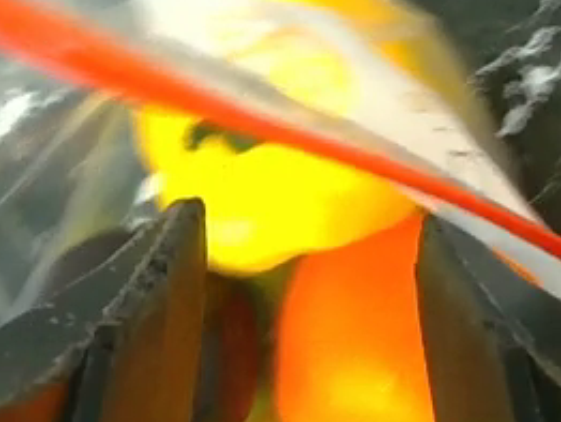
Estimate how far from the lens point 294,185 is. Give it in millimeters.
~179 mm.
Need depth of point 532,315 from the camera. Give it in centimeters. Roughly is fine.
~9 cm.
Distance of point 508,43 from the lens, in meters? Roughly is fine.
~0.28 m.
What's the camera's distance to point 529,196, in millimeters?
~277 mm.
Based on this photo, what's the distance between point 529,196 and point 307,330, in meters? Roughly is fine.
~0.11 m.
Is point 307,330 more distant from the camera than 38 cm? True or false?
False.
